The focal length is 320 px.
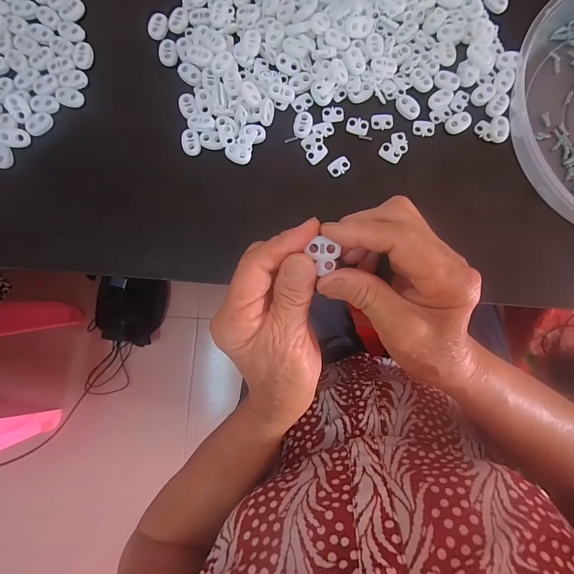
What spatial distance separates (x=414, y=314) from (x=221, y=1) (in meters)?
0.31

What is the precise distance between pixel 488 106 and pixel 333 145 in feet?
0.46

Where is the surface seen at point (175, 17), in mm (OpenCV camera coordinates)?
(-97, -238, 280)

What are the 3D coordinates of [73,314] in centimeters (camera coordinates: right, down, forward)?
(-65.2, 7.8, 105.5)

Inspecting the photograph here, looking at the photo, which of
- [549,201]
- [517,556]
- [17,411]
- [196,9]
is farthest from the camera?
[17,411]

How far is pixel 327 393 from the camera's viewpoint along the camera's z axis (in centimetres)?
33.3

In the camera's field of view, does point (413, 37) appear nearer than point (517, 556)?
No

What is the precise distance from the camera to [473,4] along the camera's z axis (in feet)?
0.85

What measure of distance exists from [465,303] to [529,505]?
0.14 metres

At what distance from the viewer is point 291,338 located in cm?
18.9

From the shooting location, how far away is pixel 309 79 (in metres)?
0.27

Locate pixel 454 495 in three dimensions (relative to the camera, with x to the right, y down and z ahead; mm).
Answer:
(104, 128, 199)

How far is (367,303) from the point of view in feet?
0.61

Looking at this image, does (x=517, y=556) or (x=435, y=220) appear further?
(x=435, y=220)

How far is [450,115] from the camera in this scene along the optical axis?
263 mm

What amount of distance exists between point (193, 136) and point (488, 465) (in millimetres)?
337

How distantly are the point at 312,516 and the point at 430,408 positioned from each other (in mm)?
152

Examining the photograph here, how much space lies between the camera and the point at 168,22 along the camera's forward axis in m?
0.28

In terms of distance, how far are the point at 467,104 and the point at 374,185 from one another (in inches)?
4.34

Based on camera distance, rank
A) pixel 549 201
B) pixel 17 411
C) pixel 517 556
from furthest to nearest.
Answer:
pixel 17 411 → pixel 549 201 → pixel 517 556

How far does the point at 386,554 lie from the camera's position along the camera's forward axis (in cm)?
17.9

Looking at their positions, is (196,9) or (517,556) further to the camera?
(196,9)

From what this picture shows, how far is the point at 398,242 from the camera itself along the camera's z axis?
16.5 centimetres
